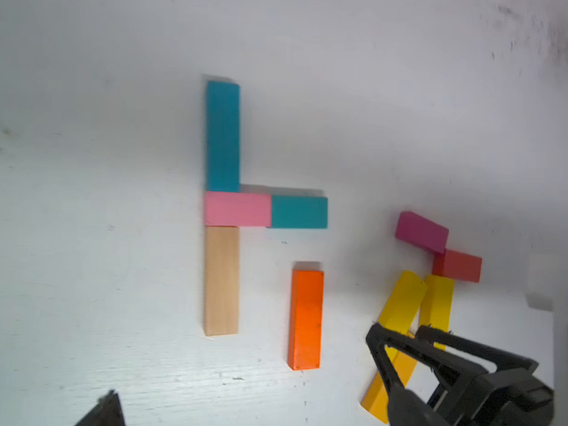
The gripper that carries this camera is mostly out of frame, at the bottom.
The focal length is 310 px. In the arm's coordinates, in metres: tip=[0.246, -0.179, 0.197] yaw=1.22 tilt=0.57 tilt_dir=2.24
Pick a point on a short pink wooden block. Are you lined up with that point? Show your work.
Short pink wooden block: at (231, 209)
Spot straight below the gripper: (194, 296)
Error right in the image ≈ 0.031 m
Error up in the image ≈ 0.072 m
Image right, in the arm's axes = (cos(yaw), sin(yaw)) = (cos(1.22), sin(1.22)) = (0.344, 0.939)
Image up, in the arm's axes = (-sin(yaw), cos(yaw)) = (-0.939, 0.344)
Move = error right * image right + error up * image up = 0.031 * (0.344, 0.939) + 0.072 * (-0.939, 0.344) = (-0.057, 0.054) m
New position = tip + move = (0.246, -0.179) + (-0.057, 0.054) = (0.189, -0.125) m
Length of the move = sqrt((-0.057)^2 + 0.054^2) = 0.079 m
Lined up (within 0.02 m)? 0.079 >= 0.02, so no
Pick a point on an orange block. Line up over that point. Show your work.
Orange block: at (307, 283)
Spot straight below the gripper: (194, 296)
Error right in the image ≈ 0.106 m
Error up in the image ≈ 0.007 m
Image right, in the arm's axes = (cos(yaw), sin(yaw)) = (cos(1.22), sin(1.22)) = (0.344, 0.939)
Image up, in the arm's axes = (-sin(yaw), cos(yaw)) = (-0.939, 0.344)
Move = error right * image right + error up * image up = 0.106 * (0.344, 0.939) + 0.007 * (-0.939, 0.344) = (0.030, 0.102) m
New position = tip + move = (0.246, -0.179) + (0.030, 0.102) = (0.276, -0.077) m
Length of the move = sqrt(0.030^2 + 0.102^2) = 0.106 m
Already lined up (within 0.02 m)? 0.106 >= 0.02, so no
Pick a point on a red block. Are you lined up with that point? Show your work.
Red block: at (459, 266)
Spot straight below the gripper: (194, 296)
Error right in the image ≈ 0.301 m
Error up in the image ≈ 0.015 m
Image right, in the arm's axes = (cos(yaw), sin(yaw)) = (cos(1.22), sin(1.22)) = (0.344, 0.939)
Image up, in the arm's axes = (-sin(yaw), cos(yaw)) = (-0.939, 0.344)
Move = error right * image right + error up * image up = 0.301 * (0.344, 0.939) + 0.015 * (-0.939, 0.344) = (0.089, 0.288) m
New position = tip + move = (0.246, -0.179) + (0.089, 0.288) = (0.335, 0.109) m
Length of the move = sqrt(0.089^2 + 0.288^2) = 0.301 m
Lined up (within 0.02 m)? 0.301 >= 0.02, so no
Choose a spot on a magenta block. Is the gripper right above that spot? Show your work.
Magenta block: at (417, 231)
Spot straight below the gripper: (194, 296)
Error right in the image ≈ 0.240 m
Error up in the image ≈ 0.053 m
Image right, in the arm's axes = (cos(yaw), sin(yaw)) = (cos(1.22), sin(1.22)) = (0.344, 0.939)
Image up, in the arm's axes = (-sin(yaw), cos(yaw)) = (-0.939, 0.344)
Move = error right * image right + error up * image up = 0.240 * (0.344, 0.939) + 0.053 * (-0.939, 0.344) = (0.033, 0.244) m
New position = tip + move = (0.246, -0.179) + (0.033, 0.244) = (0.279, 0.065) m
Length of the move = sqrt(0.033^2 + 0.244^2) = 0.246 m
Lined up (within 0.02 m)? 0.246 >= 0.02, so no
